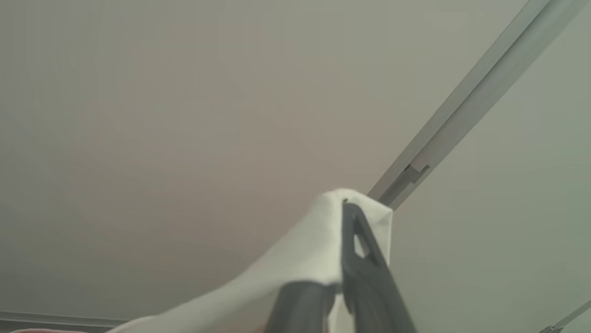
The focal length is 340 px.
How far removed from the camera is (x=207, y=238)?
448mm

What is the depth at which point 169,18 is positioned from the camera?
0.969 feet

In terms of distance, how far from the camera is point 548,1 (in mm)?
372

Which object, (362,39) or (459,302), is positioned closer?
(362,39)

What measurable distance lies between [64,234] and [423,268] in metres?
0.566

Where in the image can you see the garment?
(287, 264)

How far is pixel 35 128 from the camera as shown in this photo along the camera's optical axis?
12.66 inches

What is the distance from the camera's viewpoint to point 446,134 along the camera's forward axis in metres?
0.451

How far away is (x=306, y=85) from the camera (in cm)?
35.8

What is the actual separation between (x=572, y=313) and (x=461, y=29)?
45.26 inches

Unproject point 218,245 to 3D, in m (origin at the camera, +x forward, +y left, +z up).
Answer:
(0.461, 0.100, -0.104)

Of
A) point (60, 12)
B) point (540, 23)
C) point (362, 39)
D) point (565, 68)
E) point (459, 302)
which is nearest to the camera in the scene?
point (60, 12)

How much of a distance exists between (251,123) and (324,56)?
0.101m

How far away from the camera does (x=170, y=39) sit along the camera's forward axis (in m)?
0.305

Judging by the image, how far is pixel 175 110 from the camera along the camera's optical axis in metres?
0.342

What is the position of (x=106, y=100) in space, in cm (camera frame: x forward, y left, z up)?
(32.2, 16.2, 5.7)

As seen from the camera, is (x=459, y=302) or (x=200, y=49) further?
(x=459, y=302)

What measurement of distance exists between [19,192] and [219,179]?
0.602 ft
